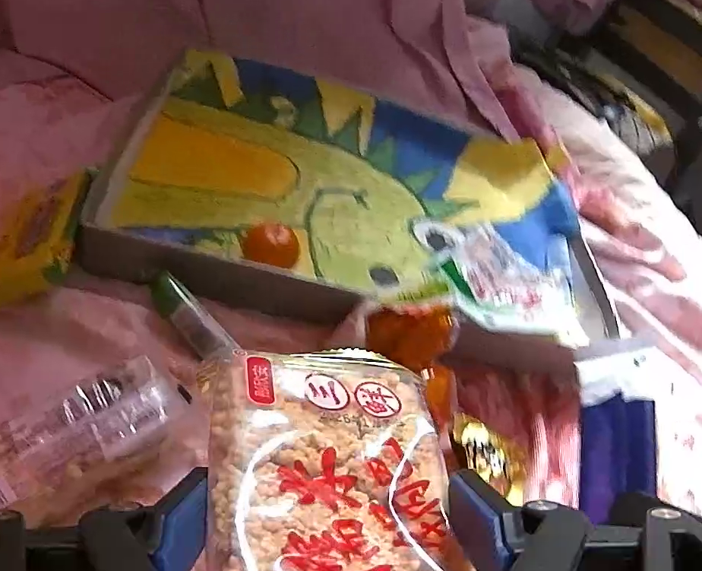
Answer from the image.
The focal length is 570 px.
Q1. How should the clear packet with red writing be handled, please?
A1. Please hold it gently, as squeezing too hard could crush the crumbly-looking contents.

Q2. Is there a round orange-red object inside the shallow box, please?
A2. Yes, there is a round orange-red object inside the box.

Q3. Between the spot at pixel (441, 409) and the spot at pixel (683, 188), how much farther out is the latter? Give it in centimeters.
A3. 151.1

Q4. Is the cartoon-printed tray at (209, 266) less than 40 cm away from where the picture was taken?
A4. yes

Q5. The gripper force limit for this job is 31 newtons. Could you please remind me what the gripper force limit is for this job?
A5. The gripper force limit is 31 newtons.

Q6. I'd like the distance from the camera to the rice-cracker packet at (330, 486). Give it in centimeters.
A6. 12.9

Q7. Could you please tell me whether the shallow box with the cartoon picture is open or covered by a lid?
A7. The shallow box is open, with no lid over it.

